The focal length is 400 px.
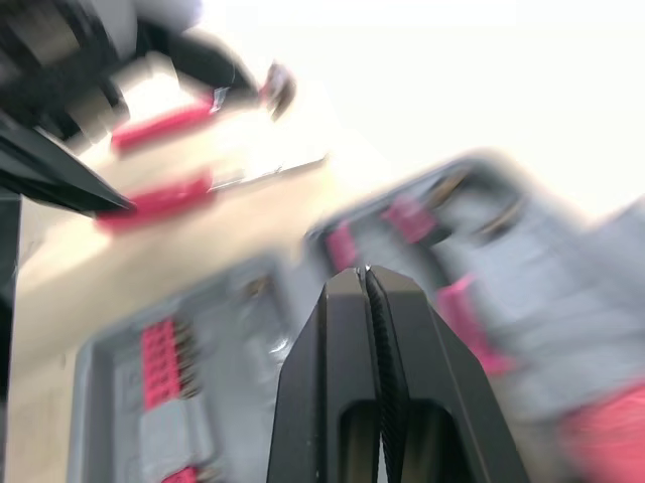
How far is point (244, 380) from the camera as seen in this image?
0.632 ft

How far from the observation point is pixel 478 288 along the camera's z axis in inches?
7.55

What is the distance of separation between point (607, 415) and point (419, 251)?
0.346ft

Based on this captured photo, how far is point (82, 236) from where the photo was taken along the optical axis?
1.098ft

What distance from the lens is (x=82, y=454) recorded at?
0.183 metres

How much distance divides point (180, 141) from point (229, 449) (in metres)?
0.311

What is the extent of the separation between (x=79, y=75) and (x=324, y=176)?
0.539ft

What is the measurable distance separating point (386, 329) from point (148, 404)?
166mm

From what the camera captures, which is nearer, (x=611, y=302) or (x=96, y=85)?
(x=611, y=302)

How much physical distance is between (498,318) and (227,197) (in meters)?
0.218

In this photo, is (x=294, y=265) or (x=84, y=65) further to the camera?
(x=294, y=265)

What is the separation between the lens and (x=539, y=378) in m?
0.157

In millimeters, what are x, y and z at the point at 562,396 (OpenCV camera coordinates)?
(90, 59, 150)

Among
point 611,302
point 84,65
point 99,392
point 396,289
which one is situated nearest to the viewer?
point 396,289

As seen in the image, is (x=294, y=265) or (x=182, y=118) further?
(x=182, y=118)

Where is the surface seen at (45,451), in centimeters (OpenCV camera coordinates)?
(-14.8, 11.1, 20.9)

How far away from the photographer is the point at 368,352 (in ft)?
0.215

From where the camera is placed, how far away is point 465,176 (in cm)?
24.4

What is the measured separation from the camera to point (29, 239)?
352 millimetres

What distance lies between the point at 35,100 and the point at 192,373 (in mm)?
150

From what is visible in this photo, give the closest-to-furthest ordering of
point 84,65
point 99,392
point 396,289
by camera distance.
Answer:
point 396,289 < point 84,65 < point 99,392

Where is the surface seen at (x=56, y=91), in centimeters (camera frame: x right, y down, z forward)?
(-12.6, -7.1, 18.5)

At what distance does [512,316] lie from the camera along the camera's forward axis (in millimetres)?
178
